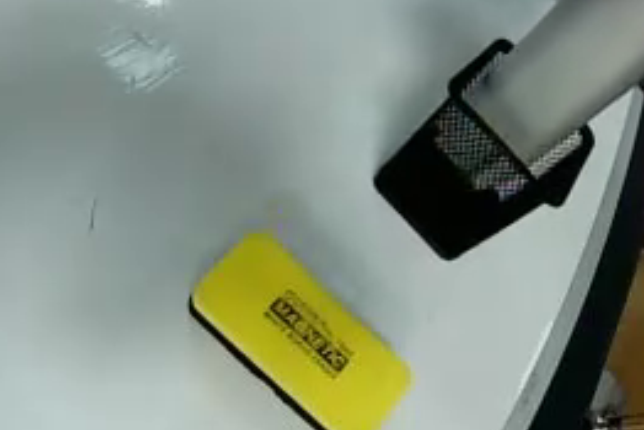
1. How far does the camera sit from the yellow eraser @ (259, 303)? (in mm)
243 mm from the camera.
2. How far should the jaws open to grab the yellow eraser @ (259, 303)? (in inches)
I'd say 2.0 in.
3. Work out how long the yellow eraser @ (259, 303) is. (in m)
About 0.109 m.
